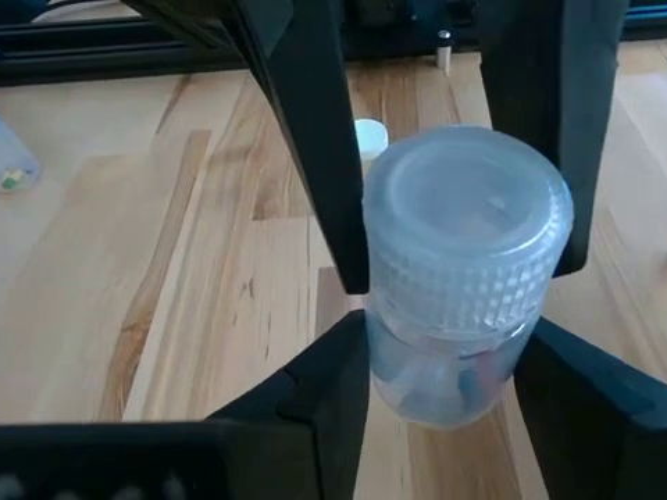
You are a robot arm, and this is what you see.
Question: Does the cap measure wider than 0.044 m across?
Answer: No

